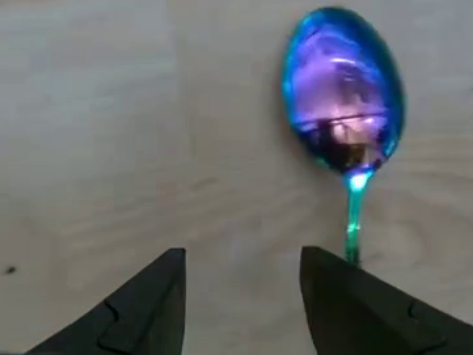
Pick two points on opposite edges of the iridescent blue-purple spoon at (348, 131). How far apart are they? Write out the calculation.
Actual span ≈ 2.6 cm
Edges: (307, 149), (404, 109)
Apparent span = √((404 - 307)² + (149 - 109)²) = 105 px
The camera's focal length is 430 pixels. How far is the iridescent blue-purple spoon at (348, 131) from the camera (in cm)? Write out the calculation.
Depth = focal length · actual span / apparent span = 430 · 2.6 / 105 = 10.6 cm
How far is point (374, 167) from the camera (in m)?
0.10
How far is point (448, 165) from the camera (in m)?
0.12
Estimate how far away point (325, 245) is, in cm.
11.6
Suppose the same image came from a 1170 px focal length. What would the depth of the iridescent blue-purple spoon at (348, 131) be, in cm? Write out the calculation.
Depth = focal length · actual span / apparent span = 1170 · 2.6 / 105 = 29.0 cm
